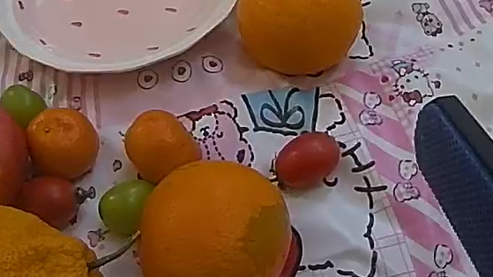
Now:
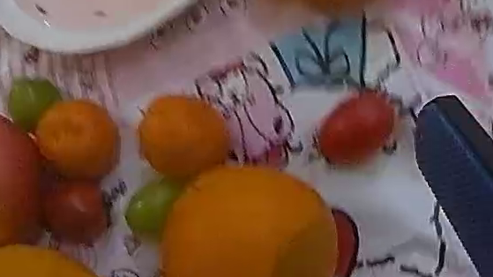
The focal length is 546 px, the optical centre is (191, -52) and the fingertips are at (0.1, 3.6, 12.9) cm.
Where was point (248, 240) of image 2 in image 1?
[223, 208]
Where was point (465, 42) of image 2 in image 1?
[397, 110]
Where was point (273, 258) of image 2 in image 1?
[246, 223]
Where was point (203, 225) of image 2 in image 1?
[181, 195]
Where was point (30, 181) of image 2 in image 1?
[17, 162]
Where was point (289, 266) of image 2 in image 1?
[258, 235]
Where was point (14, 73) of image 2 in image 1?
[6, 86]
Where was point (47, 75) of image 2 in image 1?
[38, 92]
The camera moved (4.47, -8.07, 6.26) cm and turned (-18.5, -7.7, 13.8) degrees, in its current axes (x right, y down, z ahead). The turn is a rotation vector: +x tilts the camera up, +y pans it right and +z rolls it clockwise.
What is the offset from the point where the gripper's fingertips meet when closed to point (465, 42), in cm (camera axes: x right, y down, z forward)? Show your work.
Match in image 1: (397, 110)
Lens distortion: noticeable, but triangulation still works here
With the camera's turn undone = (397, 110) rotated by (18.5, 7.7, -13.8) degrees = (492, -129)
Disparity in y = -129 − 42 = -171 px
Pixels from centre = -129 − (-52) = -77 px
Depth = (focal length × move down − pixels from centre × move ahead) ÷ disparity = (546 × (-8.07) − (-77) × 6.26) ÷ (-171) = (-4406.22 − (-482.02)) ÷ (-171) = -3924.2 ÷ (-171) = 22.9 cm
Right of the camera ≈ 12.7 cm
Down from the camera ≈ 4.4 cm
From the fingertips = (right, down, depth) − fingertips = (12.7, 4.4, 22.9) − (0.1, 3.6, 12.9) = (12.6, 0.8, 10.0) cm
Between the fingers? no
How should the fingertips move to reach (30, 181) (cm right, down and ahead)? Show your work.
Match in image 1: (17, 162)
Lens distortion: noticeable, but triangulation still works here
With the camera's turn undone = (17, 162) rotated by (18.5, 7.7, -13.8) degrees = (135, -3)
Disparity in y = -3 − 181 = -184 px
Pixels from centre = -3 − (-52) = 49 px
Depth = (focal length × move down − pixels from centre × move ahead) ÷ disparity = (546 × (-8.07) − 49 × 6.26) ÷ (-184) = (-4406.22 − 306.74) ÷ (-184) = -4712.96 ÷ (-184) = 25.6 cm
Right of the camera ≈ -8.4 cm
Down from the camera ≈ 12.2 cm
From the fingertips = (right, down, depth) − fingertips = (-8.4, 12.2, 25.6) − (0.1, 3.6, 12.9) = (-8.5, 8.6, 12.7) cm
Between the fingers? no
